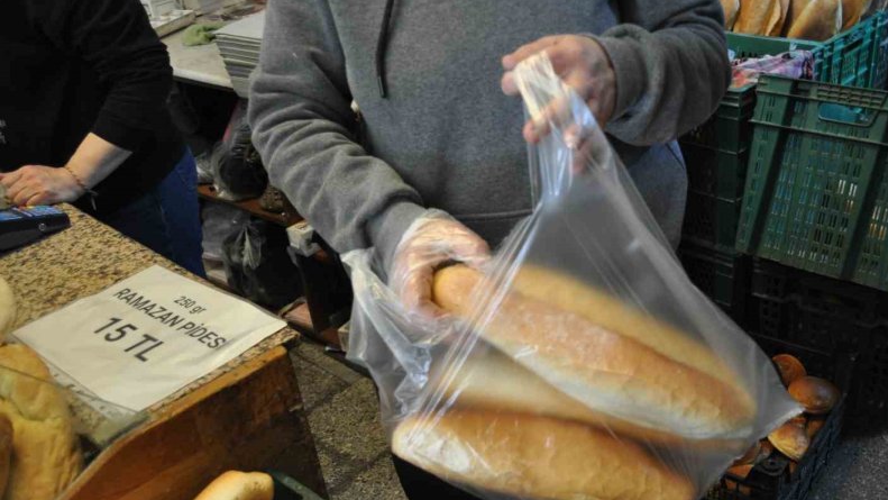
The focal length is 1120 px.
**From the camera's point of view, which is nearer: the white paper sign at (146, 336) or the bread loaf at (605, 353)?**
the bread loaf

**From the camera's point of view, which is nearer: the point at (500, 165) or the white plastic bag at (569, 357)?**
the white plastic bag at (569, 357)

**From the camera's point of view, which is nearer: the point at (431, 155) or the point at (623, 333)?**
the point at (623, 333)

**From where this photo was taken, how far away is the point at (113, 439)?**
100.6 centimetres

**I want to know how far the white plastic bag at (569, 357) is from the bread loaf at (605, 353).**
3.0 centimetres

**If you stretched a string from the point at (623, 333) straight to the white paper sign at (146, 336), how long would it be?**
56.0 centimetres

